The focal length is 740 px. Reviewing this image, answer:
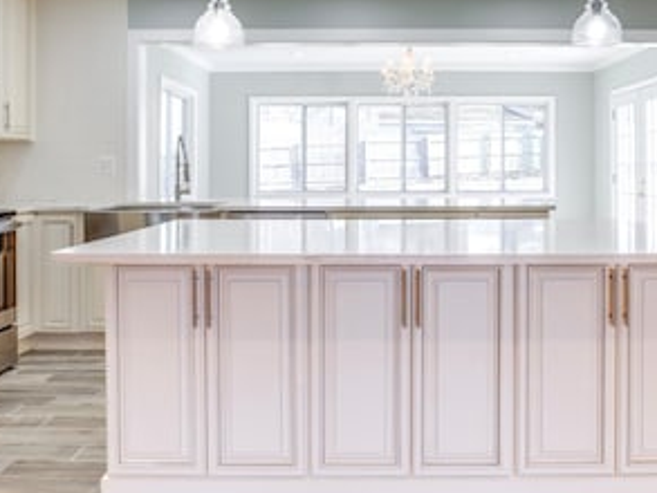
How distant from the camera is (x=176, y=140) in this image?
25.4ft

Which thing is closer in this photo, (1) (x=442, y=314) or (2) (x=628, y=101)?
(1) (x=442, y=314)

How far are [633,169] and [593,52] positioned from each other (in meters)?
1.33

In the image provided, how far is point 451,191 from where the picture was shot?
29.6ft

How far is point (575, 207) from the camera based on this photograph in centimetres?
896

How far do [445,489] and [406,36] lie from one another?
132 inches

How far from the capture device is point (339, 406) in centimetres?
246

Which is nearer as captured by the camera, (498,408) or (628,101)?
(498,408)

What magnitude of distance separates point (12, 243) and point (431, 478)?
9.85ft

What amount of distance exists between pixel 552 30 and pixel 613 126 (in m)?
3.67

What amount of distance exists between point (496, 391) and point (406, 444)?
340 mm

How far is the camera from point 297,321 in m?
2.43

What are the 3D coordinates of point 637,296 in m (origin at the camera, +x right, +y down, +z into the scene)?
(1.00, 0.16, 2.35)

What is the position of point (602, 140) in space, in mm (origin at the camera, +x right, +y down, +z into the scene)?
(3283, -1279, 8541)

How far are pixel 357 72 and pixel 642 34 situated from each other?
4.38m

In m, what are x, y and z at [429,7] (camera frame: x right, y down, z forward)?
(0.70, -1.65, 4.92)

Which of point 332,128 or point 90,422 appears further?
point 332,128

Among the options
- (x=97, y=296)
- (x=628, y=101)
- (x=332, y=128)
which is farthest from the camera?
(x=332, y=128)

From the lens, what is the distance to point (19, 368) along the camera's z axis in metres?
4.47

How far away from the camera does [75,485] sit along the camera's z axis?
9.24 ft

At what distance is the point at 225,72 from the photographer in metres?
8.89

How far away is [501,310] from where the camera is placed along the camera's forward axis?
239cm

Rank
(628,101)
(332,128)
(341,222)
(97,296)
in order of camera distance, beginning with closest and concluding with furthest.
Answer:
(341,222) < (97,296) < (628,101) < (332,128)
